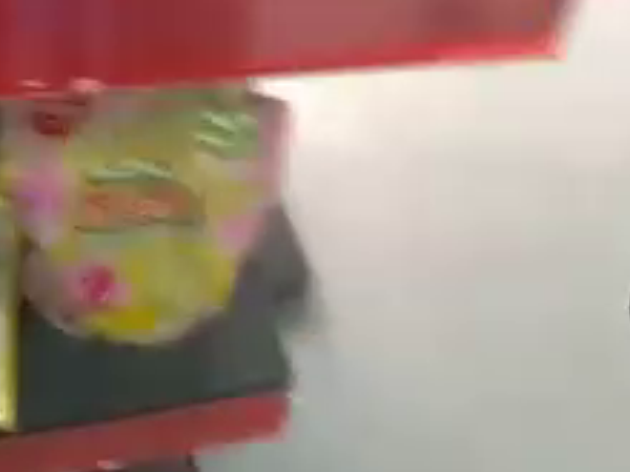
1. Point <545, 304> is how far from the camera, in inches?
61.2in
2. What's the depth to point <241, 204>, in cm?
60.2cm
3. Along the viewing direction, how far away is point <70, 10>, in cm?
28.1cm
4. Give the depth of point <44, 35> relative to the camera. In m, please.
0.282m
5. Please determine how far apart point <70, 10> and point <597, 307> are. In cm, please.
141.7cm
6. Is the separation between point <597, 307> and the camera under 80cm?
No
